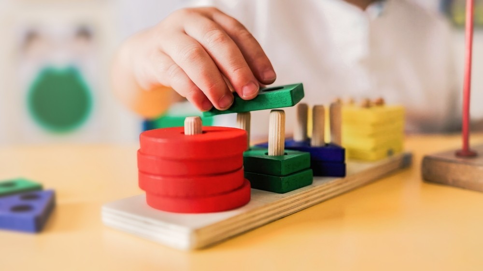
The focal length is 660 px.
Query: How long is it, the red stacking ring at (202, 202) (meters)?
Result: Around 0.061 meters
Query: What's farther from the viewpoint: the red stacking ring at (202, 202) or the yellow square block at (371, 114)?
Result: The yellow square block
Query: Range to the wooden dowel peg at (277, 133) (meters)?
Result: Around 0.451 meters
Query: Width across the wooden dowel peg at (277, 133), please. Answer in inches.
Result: Around 0.4 inches
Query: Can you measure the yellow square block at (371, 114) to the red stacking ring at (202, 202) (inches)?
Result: Around 7.9 inches
